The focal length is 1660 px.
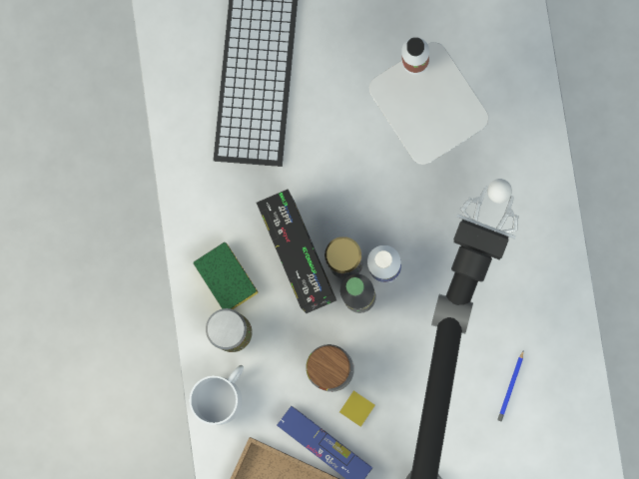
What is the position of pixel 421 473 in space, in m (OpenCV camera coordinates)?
(0.167, 0.383, 2.717)

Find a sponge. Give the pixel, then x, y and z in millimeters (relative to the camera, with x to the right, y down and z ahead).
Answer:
[225, 276], at (-174, 69, 3067)

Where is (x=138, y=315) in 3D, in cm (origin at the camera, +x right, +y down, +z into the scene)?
(-43.6, 18.4, 399.8)

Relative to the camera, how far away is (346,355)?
9.763ft

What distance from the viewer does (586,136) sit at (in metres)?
3.98

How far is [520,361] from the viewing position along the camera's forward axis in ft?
9.99

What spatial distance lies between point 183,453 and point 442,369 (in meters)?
1.29

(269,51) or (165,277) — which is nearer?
(269,51)

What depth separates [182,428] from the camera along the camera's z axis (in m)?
3.96

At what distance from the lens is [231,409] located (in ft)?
10.07

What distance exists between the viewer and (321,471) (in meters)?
3.02

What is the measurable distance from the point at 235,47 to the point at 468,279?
66.1 centimetres

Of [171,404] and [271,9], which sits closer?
[271,9]

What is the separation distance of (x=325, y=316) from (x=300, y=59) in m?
0.49

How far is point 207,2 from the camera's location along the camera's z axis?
3167 mm

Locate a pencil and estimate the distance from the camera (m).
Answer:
(510, 387), 3.040 m

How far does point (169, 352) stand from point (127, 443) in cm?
23.8

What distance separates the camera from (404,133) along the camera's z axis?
2.90m
